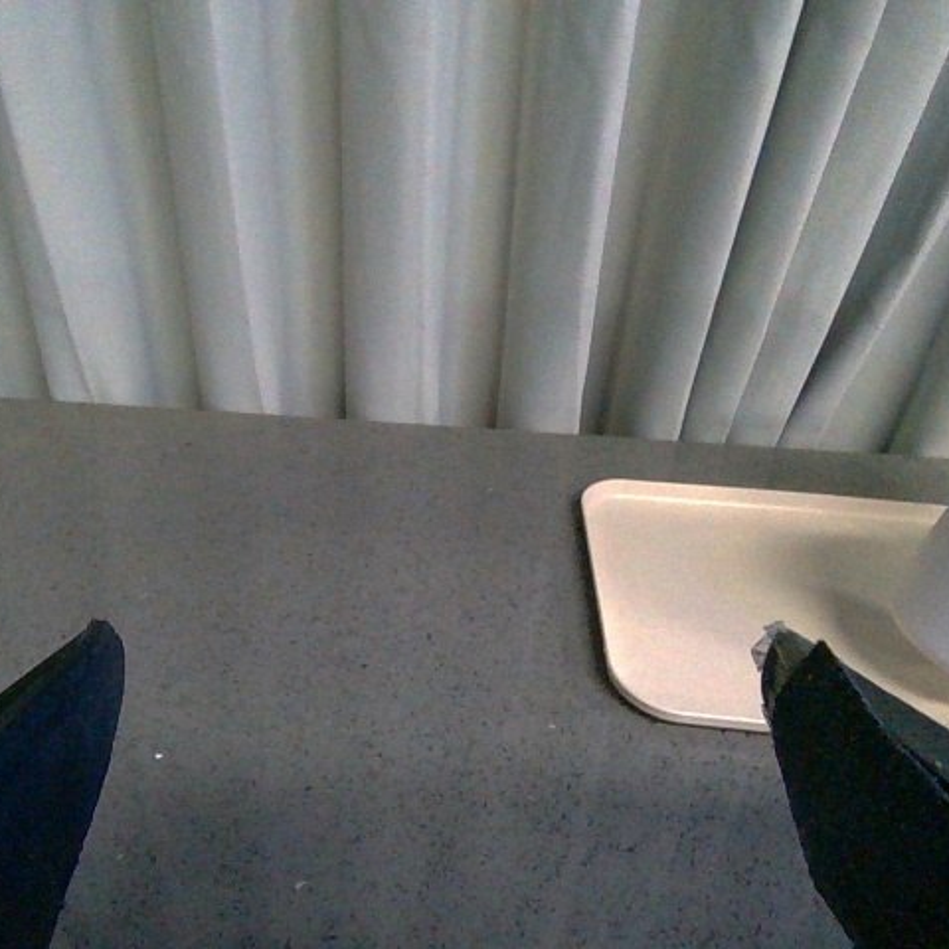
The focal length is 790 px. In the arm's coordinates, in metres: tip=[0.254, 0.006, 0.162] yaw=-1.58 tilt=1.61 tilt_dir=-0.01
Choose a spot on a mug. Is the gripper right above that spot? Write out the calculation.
Mug: pixel (948, 598)
Spot straight below the gripper: below the picture
Gap right in the picture ~ 0.274 m
Gap up in the picture ~ 0.227 m
Picture right, in the arm's axes = (cos(yaw), sin(yaw)) = (cos(-1.58), sin(-1.58)) = (-0.009, -1.000)
Picture up, in the arm's axes = (-sin(yaw), cos(yaw)) = (1.000, -0.009)
Move = gap right * picture right + gap up * picture up = 0.274 * (-0.009, -1.000) + 0.227 * (1.000, -0.009) = (0.225, -0.276) m
Target = tip + move = (0.254, 0.006) + (0.225, -0.276) = (0.479, -0.270) m
Length of the move = sqrt(0.225**2 + (-0.276)**2) = 0.356 m
Lined up (within 0.02 m)? 0.356 >= 0.02, so no
